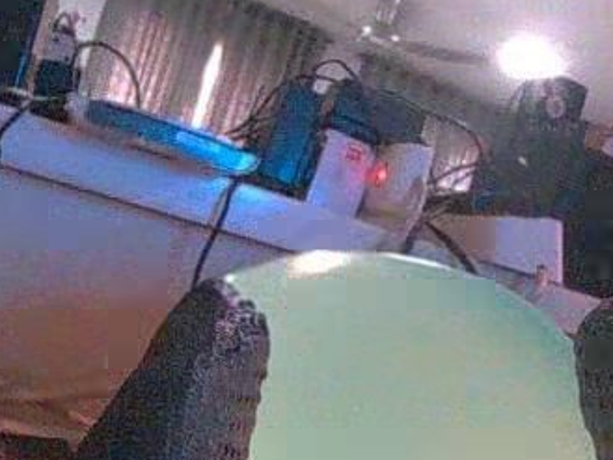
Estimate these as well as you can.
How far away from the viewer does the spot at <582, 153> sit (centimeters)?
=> 74.4
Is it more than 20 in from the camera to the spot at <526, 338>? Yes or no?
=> No.
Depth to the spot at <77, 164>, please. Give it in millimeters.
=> 489
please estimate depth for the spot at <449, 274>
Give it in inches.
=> 11.0
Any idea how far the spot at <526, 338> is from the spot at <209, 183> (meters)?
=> 0.289
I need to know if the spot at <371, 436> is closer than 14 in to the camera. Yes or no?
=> Yes.
